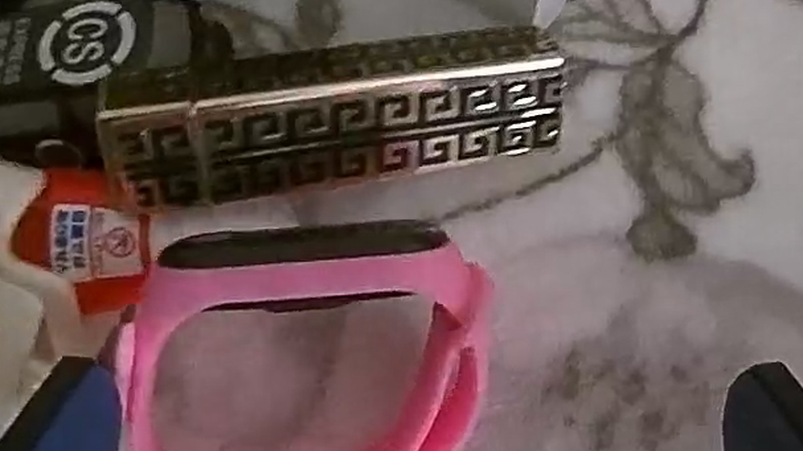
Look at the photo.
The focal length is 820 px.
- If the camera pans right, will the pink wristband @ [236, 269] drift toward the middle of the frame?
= no
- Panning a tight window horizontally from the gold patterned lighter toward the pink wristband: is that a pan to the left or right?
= left
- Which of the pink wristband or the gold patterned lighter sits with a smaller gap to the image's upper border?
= the gold patterned lighter
